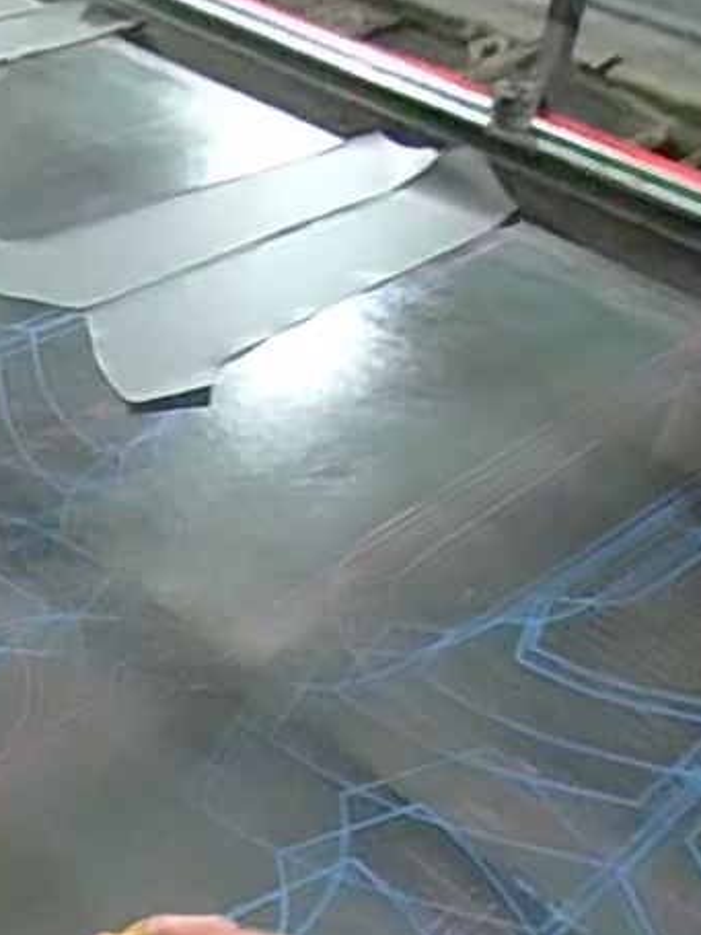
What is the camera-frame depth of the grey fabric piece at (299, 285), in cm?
85.2
